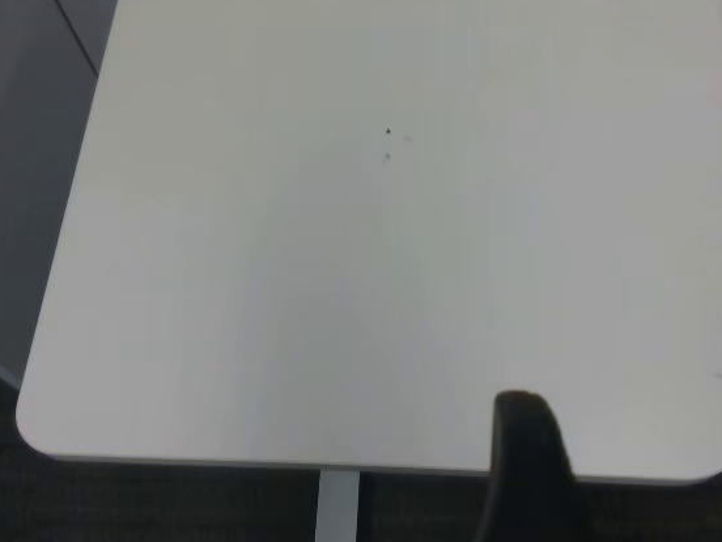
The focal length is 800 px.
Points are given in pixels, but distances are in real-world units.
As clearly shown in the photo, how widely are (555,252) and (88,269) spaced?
0.303 meters

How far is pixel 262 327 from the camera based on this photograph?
0.501 m

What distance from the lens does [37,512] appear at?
128.5 cm

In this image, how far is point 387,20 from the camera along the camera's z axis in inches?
23.98

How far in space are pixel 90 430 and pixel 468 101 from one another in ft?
1.088

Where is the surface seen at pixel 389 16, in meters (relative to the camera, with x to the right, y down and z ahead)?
(0.021, -0.194, 0.611)

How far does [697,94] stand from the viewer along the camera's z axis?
0.559 meters

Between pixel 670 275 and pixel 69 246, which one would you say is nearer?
pixel 670 275

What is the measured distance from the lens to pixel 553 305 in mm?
494

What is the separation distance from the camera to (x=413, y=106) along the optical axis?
571 mm

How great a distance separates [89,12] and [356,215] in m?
0.722

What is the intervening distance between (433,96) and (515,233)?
125 mm

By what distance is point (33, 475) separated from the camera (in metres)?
1.313

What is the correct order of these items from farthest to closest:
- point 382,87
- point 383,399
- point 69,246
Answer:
point 382,87, point 69,246, point 383,399

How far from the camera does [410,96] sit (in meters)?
0.576

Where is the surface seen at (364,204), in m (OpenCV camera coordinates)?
(0.002, -0.045, 0.537)

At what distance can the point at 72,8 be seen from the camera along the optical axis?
104.6cm

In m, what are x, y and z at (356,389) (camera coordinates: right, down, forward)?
(-0.003, 0.071, 0.478)

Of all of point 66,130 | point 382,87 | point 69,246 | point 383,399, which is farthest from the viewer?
point 66,130

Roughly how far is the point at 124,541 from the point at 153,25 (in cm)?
89.8

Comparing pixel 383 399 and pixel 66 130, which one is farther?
pixel 66 130

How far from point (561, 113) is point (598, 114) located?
0.99 inches

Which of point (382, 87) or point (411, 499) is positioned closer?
point (382, 87)
